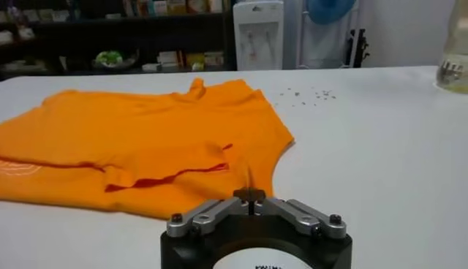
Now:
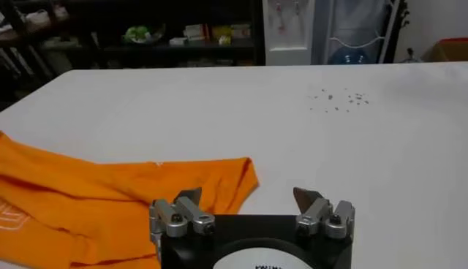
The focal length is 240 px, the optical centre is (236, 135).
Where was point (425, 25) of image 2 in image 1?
[382, 57]
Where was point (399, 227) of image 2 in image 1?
[378, 209]
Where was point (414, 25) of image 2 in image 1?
[374, 57]
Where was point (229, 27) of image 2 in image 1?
[202, 54]
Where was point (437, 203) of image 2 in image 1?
[415, 183]
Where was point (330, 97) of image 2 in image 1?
[296, 94]
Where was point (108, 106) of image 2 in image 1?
hidden
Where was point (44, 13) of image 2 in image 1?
[8, 33]
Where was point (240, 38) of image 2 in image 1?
[214, 65]
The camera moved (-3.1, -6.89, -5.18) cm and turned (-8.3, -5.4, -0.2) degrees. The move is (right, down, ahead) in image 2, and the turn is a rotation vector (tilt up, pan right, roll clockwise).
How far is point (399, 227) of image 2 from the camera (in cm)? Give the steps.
In image 1: (378, 209)
Lens distortion: small
Without the rotation = (378, 209) rotated by (8.3, 5.4, 0.2) degrees = (405, 176)
Parallax in y = 176 − 227 = -51 px
Pixels from centre = 176 − 135 = 41 px
Depth = (focal length × move down − pixels from centre × move ahead) / parallax = (240 × (-6.89) − 41 × (-5.18)) / (-51) = (-1653.6 − (-212.38)) / (-51) = -1441.22 / (-51) = 28.3 cm
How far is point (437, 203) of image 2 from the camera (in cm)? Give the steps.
In image 1: (415, 183)
Lens distortion: small
Without the rotation = (415, 183) rotated by (8.3, 5.4, 0.2) degrees = (449, 151)
Parallax in y = 151 − 203 = -52 px
Pixels from centre = 151 − 135 = 16 px
Depth = (focal length × move down − pixels from centre × move ahead) / parallax = (240 × (-6.89) − 16 × (-5.18)) / (-52) = (-1653.6 − (-82.88)) / (-52) = -1570.72 / (-52) = 30.2 cm
